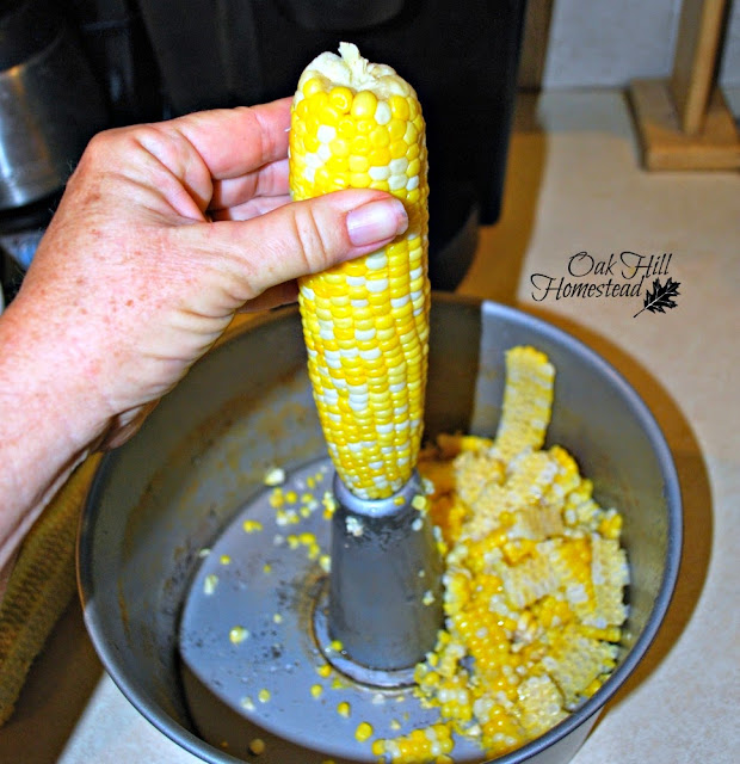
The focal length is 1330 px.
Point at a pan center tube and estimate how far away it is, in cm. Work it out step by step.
Position in the image: (381, 587)
Endpoints: (374, 685), (414, 470)
Apparent size = √((414 - 374)² + (685 - 470)²) = 219 px
Physical size ≈ 9.8 cm
Distance = focal length · physical size / apparent size = 1330 · 9.8 / 219 = 59.5 cm
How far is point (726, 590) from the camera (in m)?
0.634
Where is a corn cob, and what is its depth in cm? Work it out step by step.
Position in the image: (369, 287)
Endpoints: (355, 47), (376, 498)
Apparent size = √((376 - 355)² + (498 - 47)²) = 451 px
Physical size ≈ 16.9 cm
Distance = focal length · physical size / apparent size = 1330 · 16.9 / 451 = 49.8 cm
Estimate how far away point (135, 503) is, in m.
0.613
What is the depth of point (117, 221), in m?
0.490
